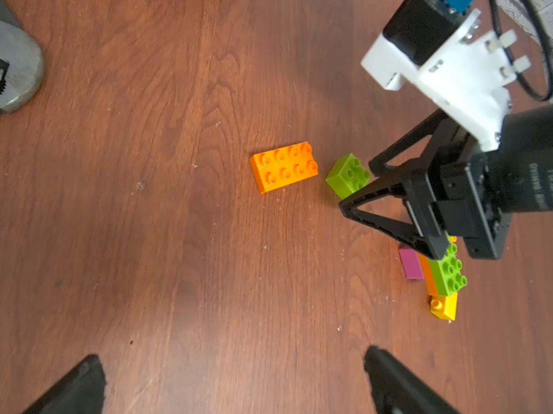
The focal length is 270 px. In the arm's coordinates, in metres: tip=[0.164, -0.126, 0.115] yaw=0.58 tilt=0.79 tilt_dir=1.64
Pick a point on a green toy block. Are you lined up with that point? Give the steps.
Green toy block: at (447, 269)
Spot straight below the gripper: (169, 311)
Error right in the picture ≈ 0.284 m
Error up in the picture ≈ 0.024 m
Picture right, in the arm's axes = (cos(yaw), sin(yaw)) = (cos(0.58), sin(0.58)) = (0.836, 0.548)
Picture up, in the arm's axes = (-sin(yaw), cos(yaw)) = (-0.548, 0.836)
Move = error right * picture right + error up * picture up = 0.284 * (0.836, 0.548) + 0.024 * (-0.548, 0.836) = (0.224, 0.176) m
New position = tip + move = (0.164, -0.126) + (0.224, 0.176) = (0.388, 0.050) m
Distance to move = sqrt(0.224^2 + 0.176^2) = 0.285 m
Lined up (within 0.02 m)? 0.285 >= 0.02, so no
